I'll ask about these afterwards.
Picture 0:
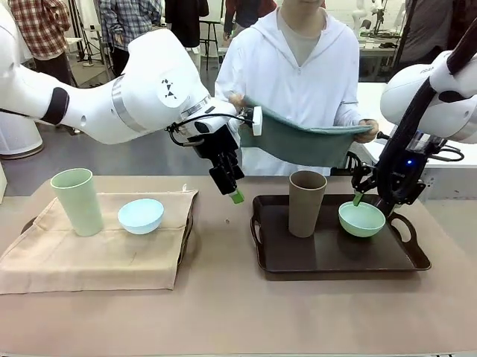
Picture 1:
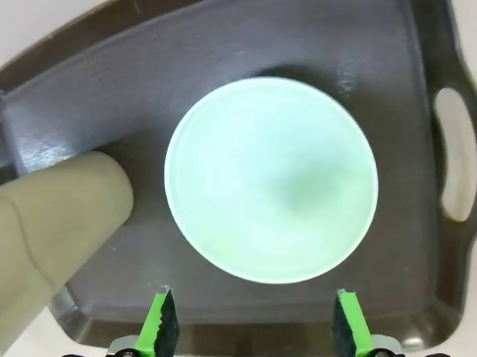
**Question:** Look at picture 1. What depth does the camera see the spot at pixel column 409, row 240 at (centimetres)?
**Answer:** 22.2

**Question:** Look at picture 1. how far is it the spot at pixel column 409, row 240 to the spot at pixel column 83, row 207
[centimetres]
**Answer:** 22.2

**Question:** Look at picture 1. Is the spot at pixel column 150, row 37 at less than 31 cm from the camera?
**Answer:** yes

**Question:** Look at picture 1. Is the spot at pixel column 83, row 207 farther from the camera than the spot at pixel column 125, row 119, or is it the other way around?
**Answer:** spot at pixel column 125, row 119

